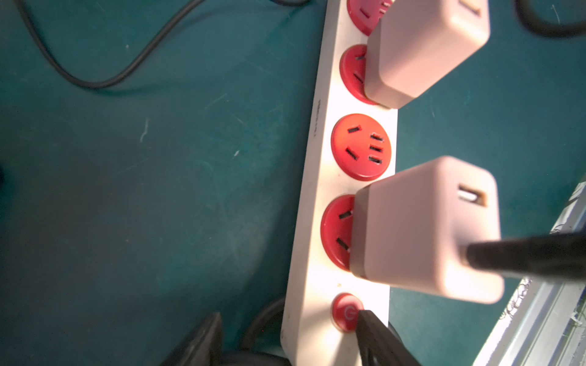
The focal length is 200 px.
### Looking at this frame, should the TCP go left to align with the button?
Nope.

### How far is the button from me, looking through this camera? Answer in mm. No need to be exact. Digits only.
91

